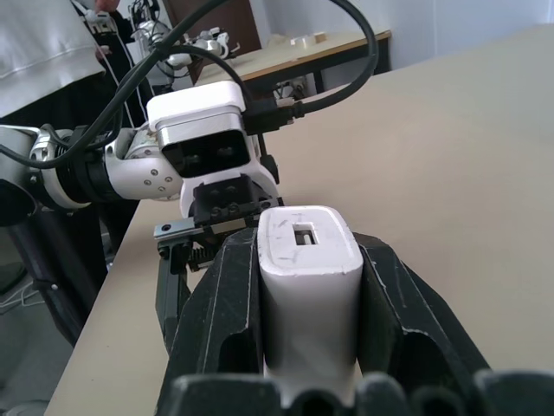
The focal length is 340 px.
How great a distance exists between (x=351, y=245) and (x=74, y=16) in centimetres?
107.1

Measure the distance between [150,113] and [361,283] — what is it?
0.133m

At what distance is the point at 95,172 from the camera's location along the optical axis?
26.7cm

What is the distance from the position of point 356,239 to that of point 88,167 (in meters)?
0.250

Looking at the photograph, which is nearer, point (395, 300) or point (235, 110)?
point (395, 300)

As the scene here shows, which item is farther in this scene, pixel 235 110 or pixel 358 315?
pixel 235 110

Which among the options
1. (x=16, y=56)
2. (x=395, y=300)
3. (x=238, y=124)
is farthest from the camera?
(x=16, y=56)

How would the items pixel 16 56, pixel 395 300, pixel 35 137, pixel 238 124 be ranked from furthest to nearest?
pixel 16 56 → pixel 35 137 → pixel 238 124 → pixel 395 300

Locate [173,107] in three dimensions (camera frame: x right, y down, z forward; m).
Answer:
(-0.047, -0.047, 0.161)

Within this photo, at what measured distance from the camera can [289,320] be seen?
0.234 ft

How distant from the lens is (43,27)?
2.615ft

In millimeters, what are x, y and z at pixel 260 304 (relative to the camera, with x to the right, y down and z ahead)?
(-2, 20, 71)

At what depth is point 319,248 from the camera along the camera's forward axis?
2.93 inches

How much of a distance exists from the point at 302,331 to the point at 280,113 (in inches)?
5.48

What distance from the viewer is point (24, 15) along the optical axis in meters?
0.765

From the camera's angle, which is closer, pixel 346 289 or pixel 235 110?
pixel 346 289

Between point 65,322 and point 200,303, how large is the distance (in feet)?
2.870

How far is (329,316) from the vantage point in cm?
7.1

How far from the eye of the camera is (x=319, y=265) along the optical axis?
0.227ft

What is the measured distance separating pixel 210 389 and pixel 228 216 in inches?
5.39

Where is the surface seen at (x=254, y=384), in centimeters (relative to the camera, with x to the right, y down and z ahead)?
(-0.3, 2.5, 4.9)

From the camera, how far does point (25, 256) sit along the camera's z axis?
26.67 inches

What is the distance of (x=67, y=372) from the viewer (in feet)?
0.687
